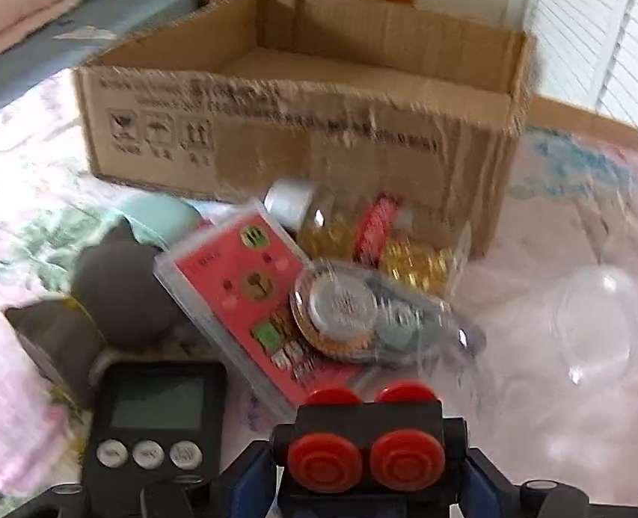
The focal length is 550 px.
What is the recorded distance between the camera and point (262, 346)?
20.7 centimetres

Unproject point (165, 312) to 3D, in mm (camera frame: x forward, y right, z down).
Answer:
(216, -61, 20)

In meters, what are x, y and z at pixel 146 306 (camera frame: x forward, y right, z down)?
(0.212, -0.068, 0.017)

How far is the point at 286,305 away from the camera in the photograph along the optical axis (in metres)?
0.22

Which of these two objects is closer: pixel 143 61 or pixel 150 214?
pixel 150 214

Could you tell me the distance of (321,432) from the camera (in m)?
0.12

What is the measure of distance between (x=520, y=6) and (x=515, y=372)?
153.2 centimetres

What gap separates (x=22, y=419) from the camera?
0.20 meters

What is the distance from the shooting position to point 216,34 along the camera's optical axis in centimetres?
43.7

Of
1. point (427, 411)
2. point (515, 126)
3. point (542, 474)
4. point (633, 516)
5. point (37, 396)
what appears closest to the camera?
point (633, 516)

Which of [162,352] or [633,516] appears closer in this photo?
[633,516]

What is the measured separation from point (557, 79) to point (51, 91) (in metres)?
1.05

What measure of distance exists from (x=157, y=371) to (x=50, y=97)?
36.3 cm

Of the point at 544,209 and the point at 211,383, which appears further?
the point at 544,209

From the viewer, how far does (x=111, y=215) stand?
0.31 meters

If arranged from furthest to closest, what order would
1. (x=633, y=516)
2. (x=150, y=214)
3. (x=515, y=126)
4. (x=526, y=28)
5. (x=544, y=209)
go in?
1. (x=526, y=28)
2. (x=544, y=209)
3. (x=150, y=214)
4. (x=515, y=126)
5. (x=633, y=516)

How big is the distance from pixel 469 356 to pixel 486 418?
0.03 metres

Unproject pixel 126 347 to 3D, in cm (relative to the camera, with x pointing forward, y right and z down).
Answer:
(21.6, -7.9, 3.4)

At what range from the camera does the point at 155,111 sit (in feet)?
0.97

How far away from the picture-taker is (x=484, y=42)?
17.45 inches

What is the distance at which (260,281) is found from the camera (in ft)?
0.72

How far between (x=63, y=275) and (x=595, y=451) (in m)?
0.27

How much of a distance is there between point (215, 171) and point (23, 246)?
0.12m
